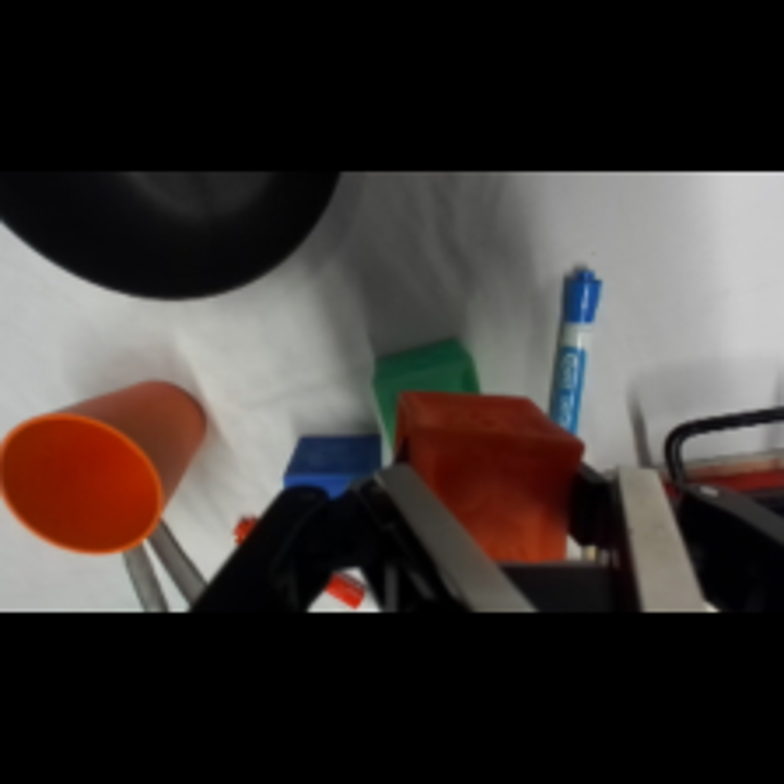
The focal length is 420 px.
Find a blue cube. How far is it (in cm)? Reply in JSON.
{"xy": [334, 463], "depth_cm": 25.2}
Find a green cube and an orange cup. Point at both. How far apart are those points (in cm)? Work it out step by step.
Green cube: pixel (446, 365), depth ≈ 22.0 cm
Orange cup: pixel (92, 477), depth ≈ 25.1 cm
Offset in the image plane ≈ 21.6 cm
Depth offset = 25.1 − 22.0 = 3.1 cm
Straight-line distance = √(offset in the image plane² + depth offset²) = √(21.6² + 3.1²) = 21.8 cm
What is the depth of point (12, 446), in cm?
20.3
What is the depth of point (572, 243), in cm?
24.6
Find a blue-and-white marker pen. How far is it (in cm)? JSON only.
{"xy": [582, 292], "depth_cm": 24.2}
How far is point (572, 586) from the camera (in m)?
0.082
